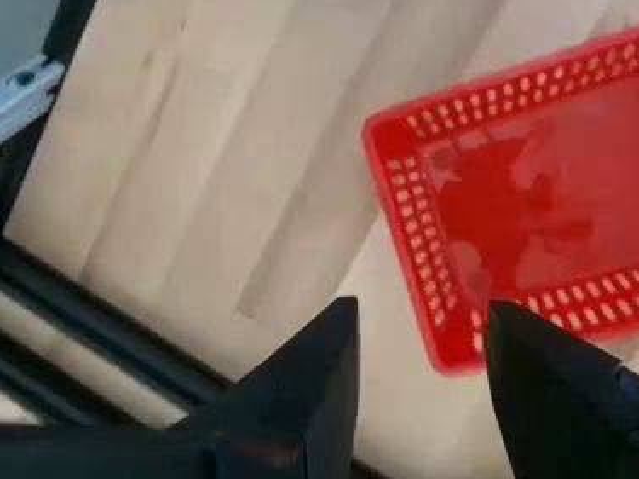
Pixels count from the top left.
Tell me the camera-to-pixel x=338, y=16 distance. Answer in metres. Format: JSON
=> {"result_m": 0.279}
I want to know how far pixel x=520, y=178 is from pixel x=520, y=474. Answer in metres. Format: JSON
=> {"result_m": 0.202}
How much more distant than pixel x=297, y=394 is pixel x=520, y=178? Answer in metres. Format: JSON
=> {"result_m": 0.197}
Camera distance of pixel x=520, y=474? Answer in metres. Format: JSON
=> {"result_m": 0.086}
